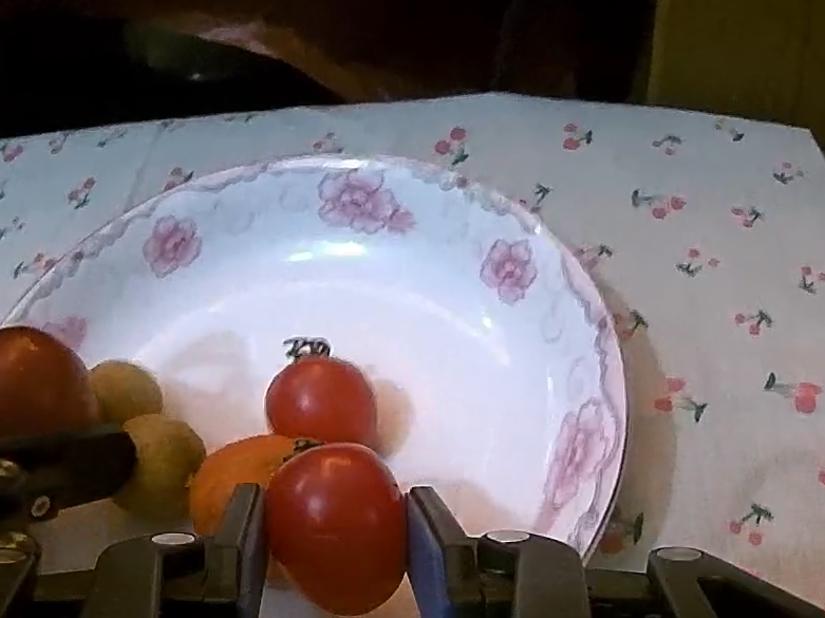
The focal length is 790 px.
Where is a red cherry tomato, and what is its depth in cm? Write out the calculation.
Pixel: (336, 502)
Edge pixels: (326, 444), (350, 615)
Size in the image = √((350 − 326)² + (615 − 444)²) = 173 px
True size ≈ 3.1 cm
Depth = focal length × true size ÷ size in the image = 790 × 3.1 ÷ 173 = 14.2 cm
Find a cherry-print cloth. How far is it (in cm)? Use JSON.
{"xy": [776, 435], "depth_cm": 18.7}
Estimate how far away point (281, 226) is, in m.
0.251
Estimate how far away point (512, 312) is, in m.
0.211
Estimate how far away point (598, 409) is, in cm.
17.2
